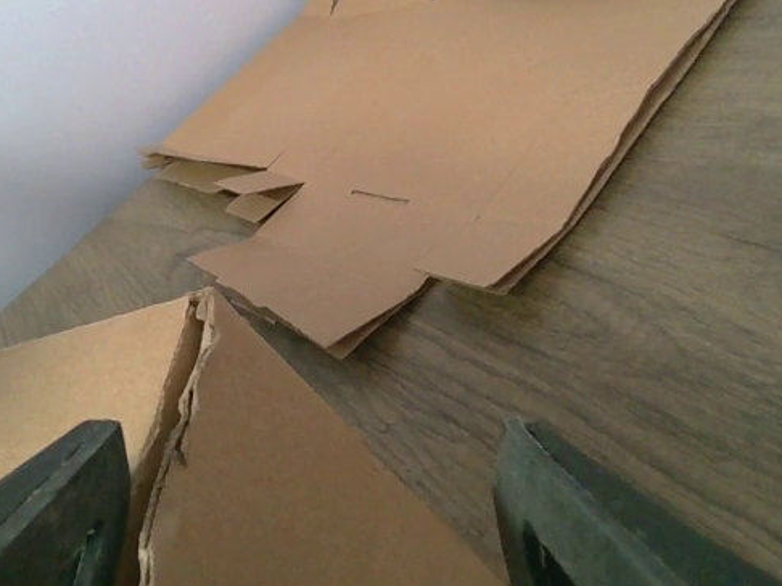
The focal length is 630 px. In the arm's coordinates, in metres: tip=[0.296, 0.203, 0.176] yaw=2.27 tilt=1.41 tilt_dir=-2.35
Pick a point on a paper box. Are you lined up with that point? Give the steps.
Paper box: at (266, 514)
Where the gripper would land if lowered vertically: below the image
Error right in the image ≈ -0.017 m
Error up in the image ≈ 0.004 m
Image right, in the arm's axes = (cos(yaw), sin(yaw)) = (cos(2.27), sin(2.27)) = (-0.644, 0.765)
Image up, in the arm's axes = (-sin(yaw), cos(yaw)) = (-0.765, -0.644)
Move = error right · image right + error up · image up = -0.017 · (-0.644, 0.765) + 0.004 · (-0.765, -0.644) = (0.008, -0.016) m
Target = tip + move = (0.296, 0.203) + (0.008, -0.016) = (0.304, 0.187) m
Distance to move = √(0.008² + (-0.016)²) = 0.018 m
Lined up (within 0.02 m)? 0.018 < 0.02, so yes
